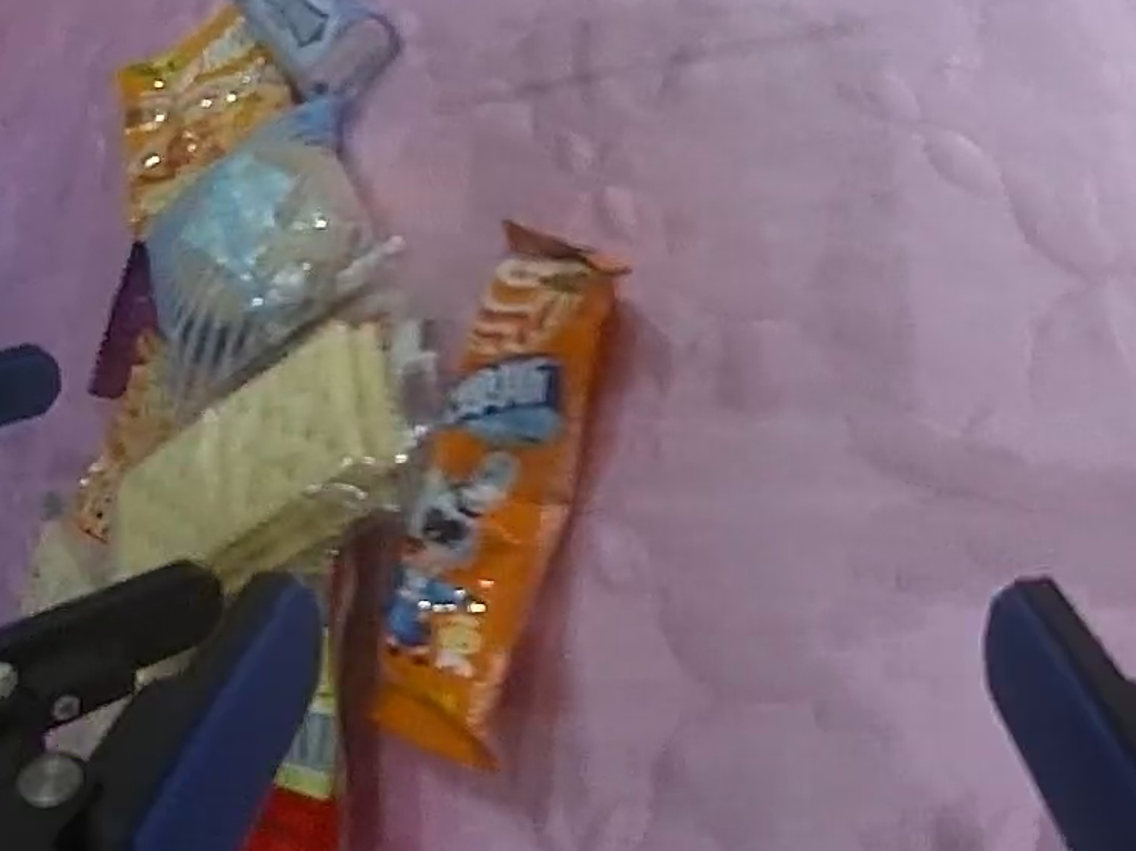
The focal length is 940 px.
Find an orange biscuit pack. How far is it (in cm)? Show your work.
Position in the image: (495, 485)
Edges: (423, 473), (569, 519)
Apparent size = √((569 − 423)² + (519 − 473)²) = 153 px
True size ≈ 3.0 cm
Distance from the camera = focal length × true size / apparent size = 940 × 3.0 / 153 = 18.4 cm
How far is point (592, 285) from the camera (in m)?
0.184
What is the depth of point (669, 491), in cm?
17.7
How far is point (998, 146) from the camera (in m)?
0.170
